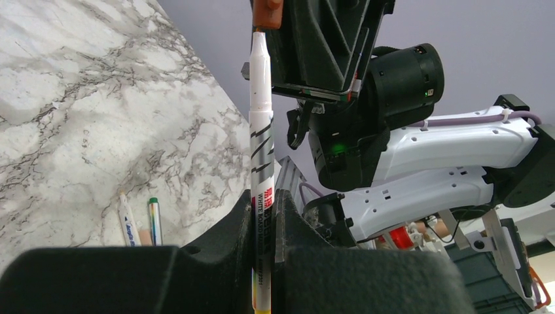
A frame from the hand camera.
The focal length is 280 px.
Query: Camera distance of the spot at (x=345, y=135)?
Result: That's 11.4 inches.
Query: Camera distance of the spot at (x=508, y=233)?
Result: That's 22.0 inches.
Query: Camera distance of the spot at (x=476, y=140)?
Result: That's 12.3 inches.
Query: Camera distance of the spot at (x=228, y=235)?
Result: That's 3.3 inches.
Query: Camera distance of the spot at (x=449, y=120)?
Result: That's 12.7 inches.
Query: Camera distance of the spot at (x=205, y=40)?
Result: That's 25.2 inches.
